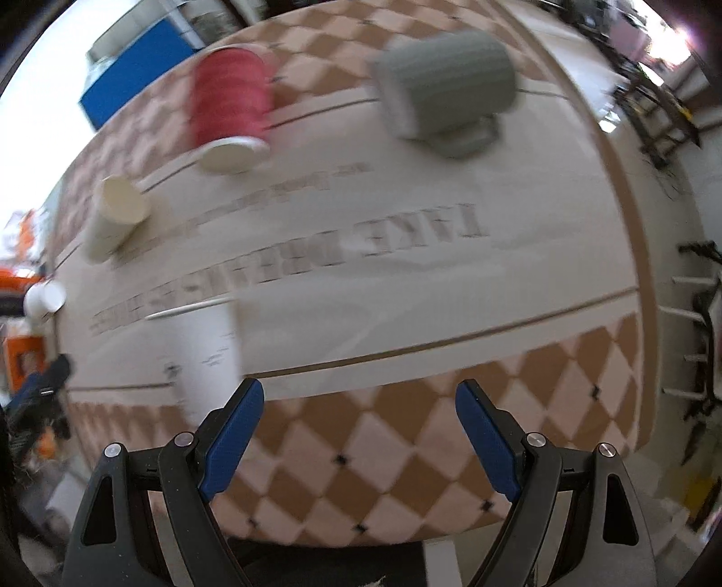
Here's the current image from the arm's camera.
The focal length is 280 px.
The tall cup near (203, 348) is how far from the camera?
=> 226 millimeters.
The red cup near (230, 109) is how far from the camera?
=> 163 millimeters.
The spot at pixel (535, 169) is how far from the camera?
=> 189 millimeters.
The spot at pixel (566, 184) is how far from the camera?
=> 184 millimeters.
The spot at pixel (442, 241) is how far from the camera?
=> 200 millimeters.
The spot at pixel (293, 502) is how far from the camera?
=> 214 millimeters.
